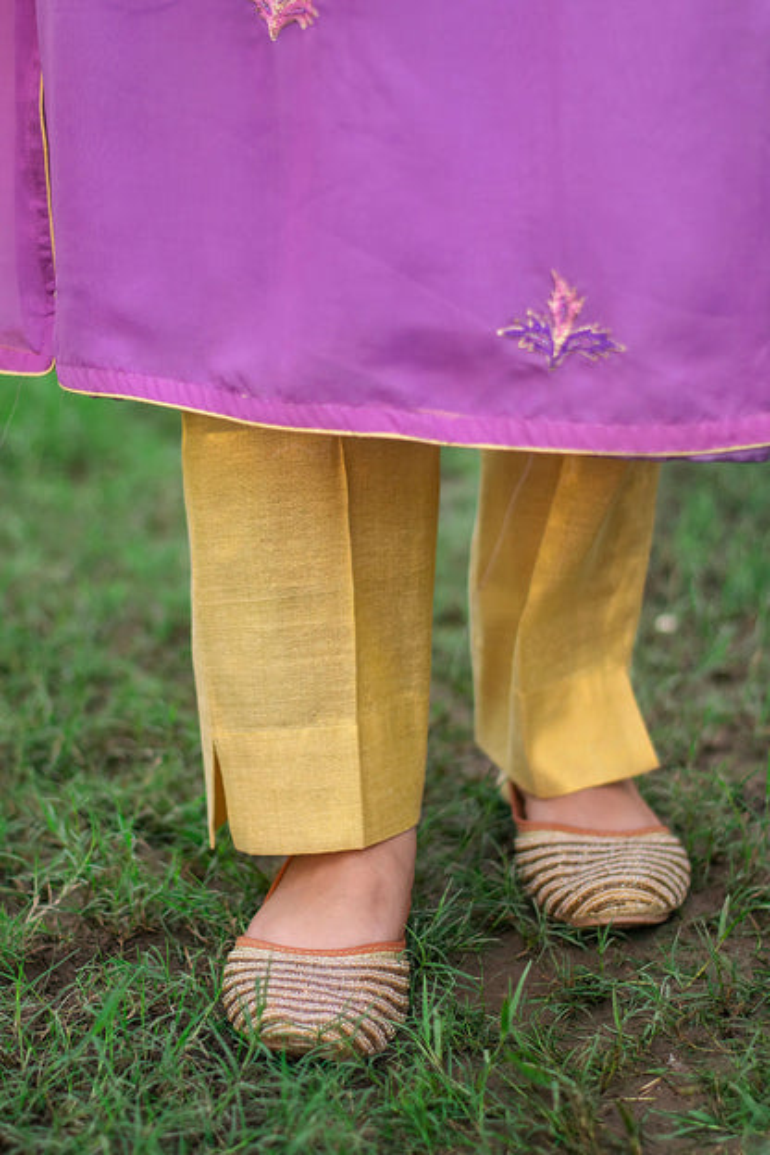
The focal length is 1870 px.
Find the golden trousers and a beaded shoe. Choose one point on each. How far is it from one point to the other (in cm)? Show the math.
Golden trousers: pixel (369, 626), depth ≈ 98.7 cm
Beaded shoe: pixel (317, 994), depth ≈ 96.7 cm
Offset across the image ≈ 19.2 cm
Depth offset = 98.7 - 96.7 = 2.0 cm
Distance = √(offset across the image² + depth offset²) = √(19.2² + 2.0²) = 19.3 cm
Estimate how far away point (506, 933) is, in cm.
108.5
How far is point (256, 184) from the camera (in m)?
0.884
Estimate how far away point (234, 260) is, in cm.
88.8
